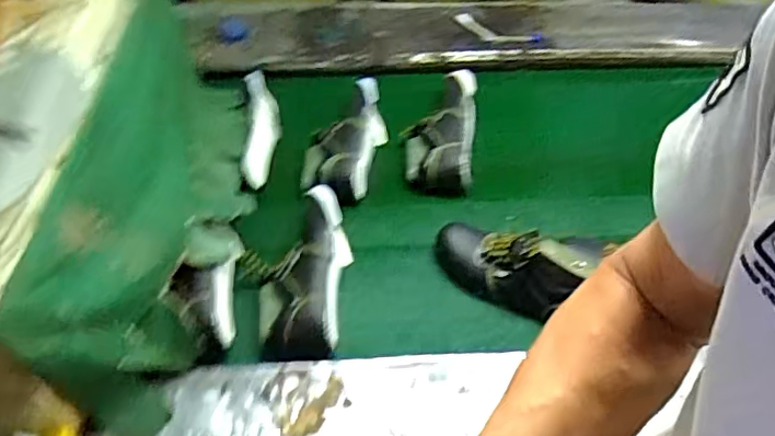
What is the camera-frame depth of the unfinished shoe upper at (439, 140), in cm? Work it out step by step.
Opposite edges: (455, 70), (446, 196)
Actual span across the view ≈ 25.1 cm
Span in pixels = √((455 − 446)² + (196 − 70)²) = 126 px
Focal length ≈ 630 px
Depth = focal length × actual span ÷ span in pixels = 630 × 25.1 ÷ 126 = 125.5 cm
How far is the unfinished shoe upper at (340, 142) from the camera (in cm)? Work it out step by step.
Opposite edges: (374, 78), (330, 187)
Actual span across the view ≈ 22.7 cm
Span in pixels = √((374 − 330)² + (187 − 78)²) = 118 px
Depth = focal length × actual span ÷ span in pixels = 630 × 22.7 ÷ 118 = 121.2 cm
